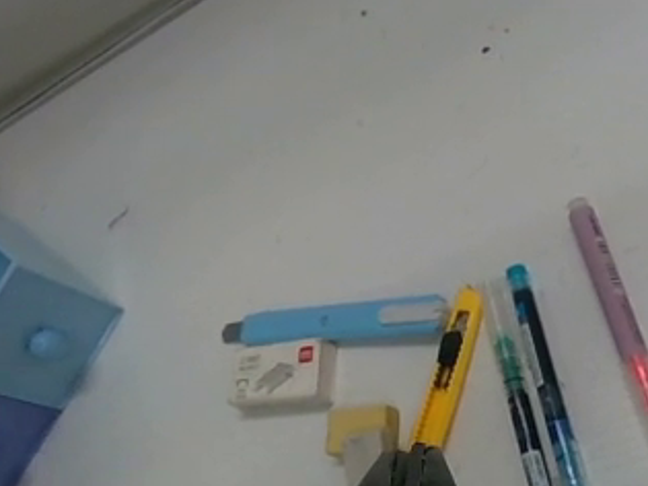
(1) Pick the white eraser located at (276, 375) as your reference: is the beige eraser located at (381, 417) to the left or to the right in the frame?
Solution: right
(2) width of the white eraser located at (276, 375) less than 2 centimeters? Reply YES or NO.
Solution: NO
